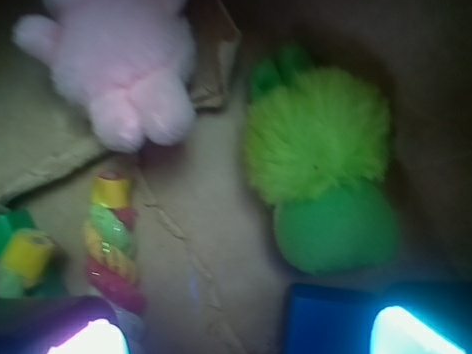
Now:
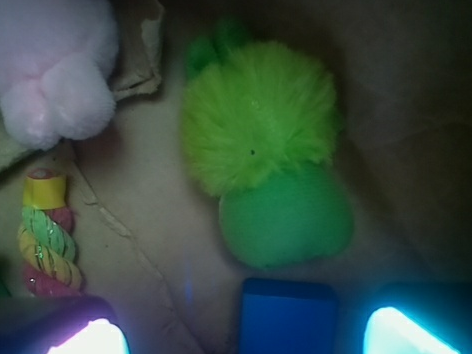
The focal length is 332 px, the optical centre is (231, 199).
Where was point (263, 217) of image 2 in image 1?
[322, 225]
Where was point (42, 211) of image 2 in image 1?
[109, 210]
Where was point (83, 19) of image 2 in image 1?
[170, 38]
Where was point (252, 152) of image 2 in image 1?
[315, 167]
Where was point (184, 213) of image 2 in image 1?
[236, 219]
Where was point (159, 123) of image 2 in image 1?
[218, 135]
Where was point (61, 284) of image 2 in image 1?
[121, 279]
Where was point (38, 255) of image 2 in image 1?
[105, 250]
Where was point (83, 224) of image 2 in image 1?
[142, 224]
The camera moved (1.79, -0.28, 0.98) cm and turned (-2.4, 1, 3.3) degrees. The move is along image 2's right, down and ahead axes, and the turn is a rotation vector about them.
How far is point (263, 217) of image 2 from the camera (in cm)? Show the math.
In image 1: (322, 225)
Lens distortion: small
With the camera's turn undone = (322, 225) rotated by (2.4, -1, -3.3) degrees = (317, 206)
Parallax in x = 317 - 263 = 54 px
Pixels from centre = 317 - 231 = 86 px
Depth = (focal length × move right - pixels from centre × move ahead) / parallax = (332 × 1.79 - 86 × 0.98) / 54 = (594.28 - 84.28) / 54 = 510 / 54 = 9.4 cm
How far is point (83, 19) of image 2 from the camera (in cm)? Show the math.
In image 1: (170, 38)
Lens distortion: too large to triangulate
Depth by eye ≈ 9.0 cm
